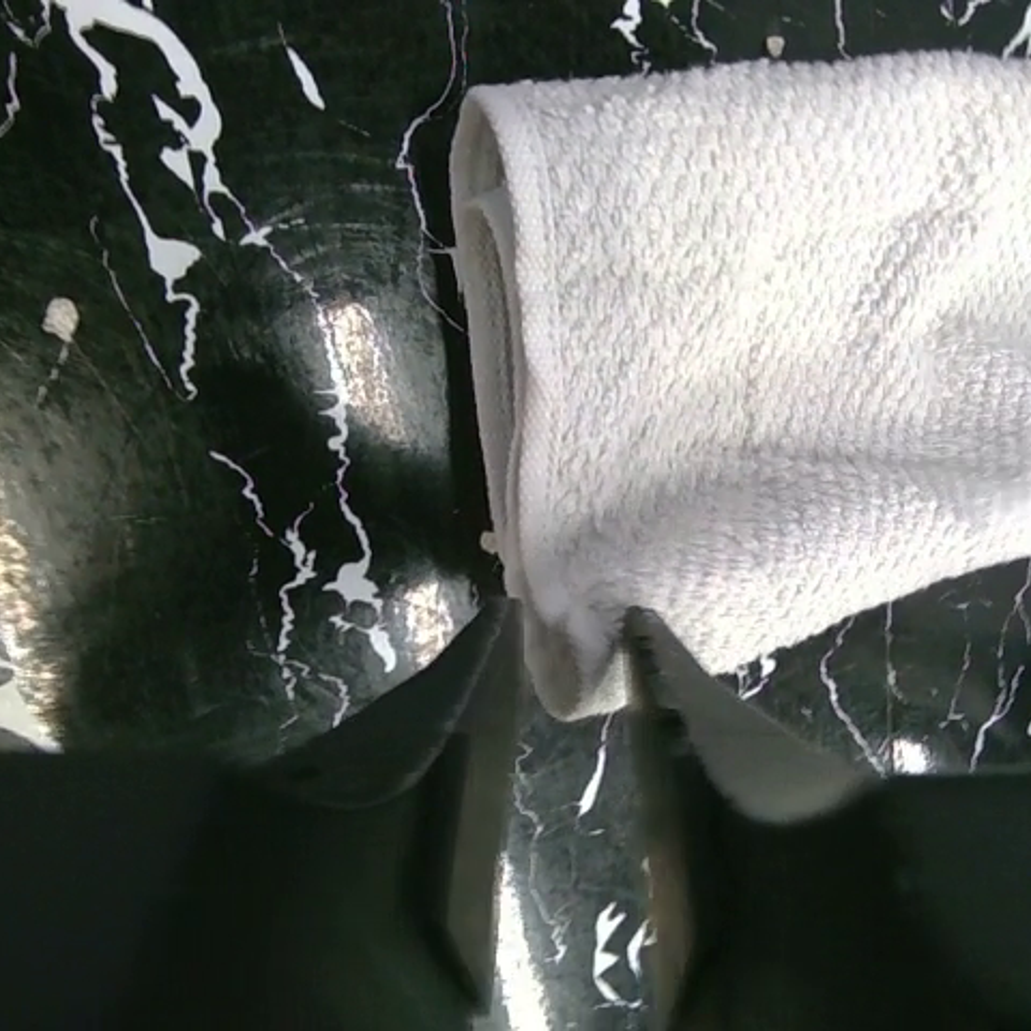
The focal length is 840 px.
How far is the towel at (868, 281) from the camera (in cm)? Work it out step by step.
True size ≈ 11.1 cm
Opposite edges: (851, 64), (895, 599)
Size in the image = sqrt((895 - 851)^2 + (599 - 64)^2) = 537 px
Depth = focal length * true size / size in the image = 840 * 11.1 / 537 = 17.4 cm
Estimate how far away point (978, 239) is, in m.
0.19
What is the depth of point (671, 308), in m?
0.16
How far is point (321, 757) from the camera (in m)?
0.08
